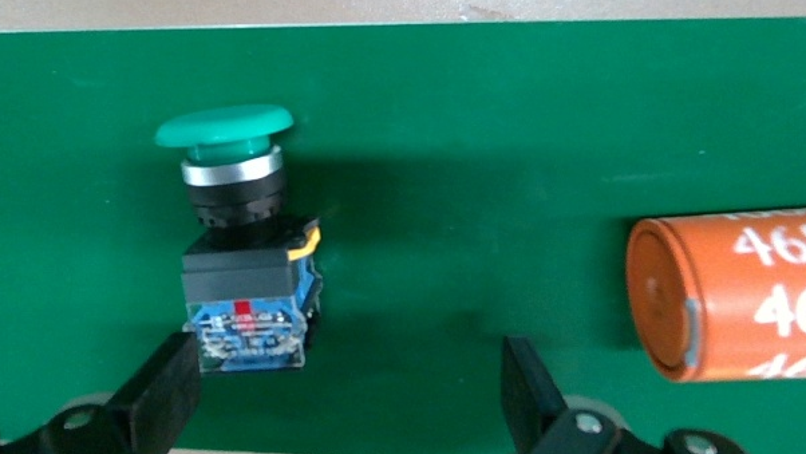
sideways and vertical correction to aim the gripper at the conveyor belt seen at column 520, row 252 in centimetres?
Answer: 5.3 to the right, 3.0 up
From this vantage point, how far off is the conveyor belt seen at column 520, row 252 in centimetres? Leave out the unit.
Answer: 16.5
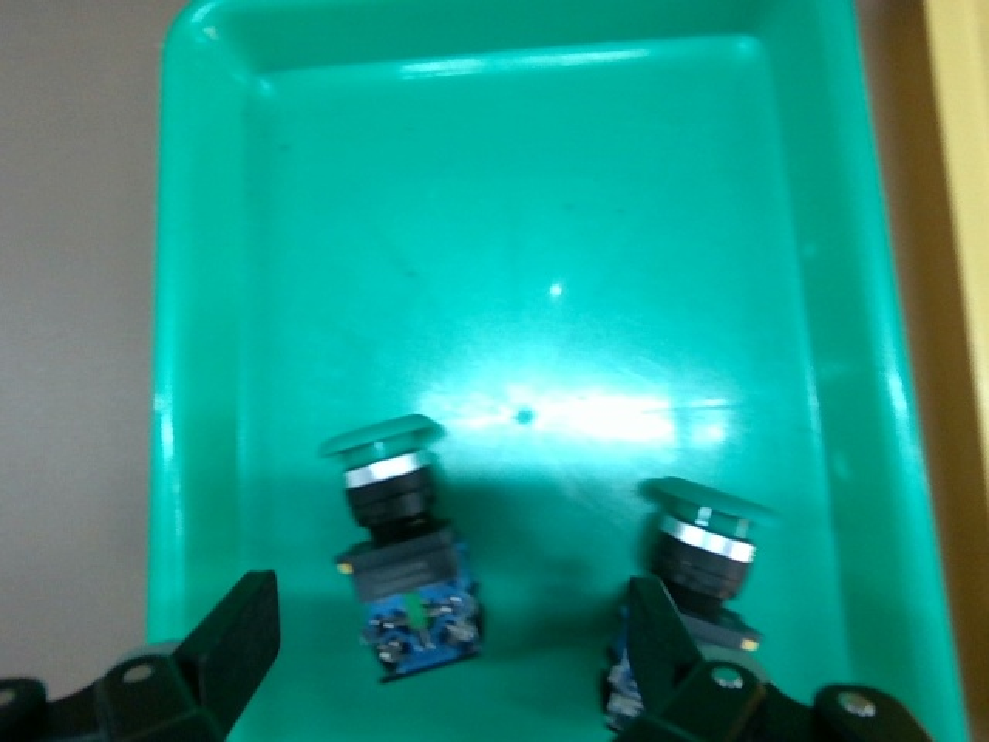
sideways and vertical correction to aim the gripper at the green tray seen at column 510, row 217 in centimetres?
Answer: 1.6 to the right, 11.1 up
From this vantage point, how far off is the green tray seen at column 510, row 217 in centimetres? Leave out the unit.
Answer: 22.9
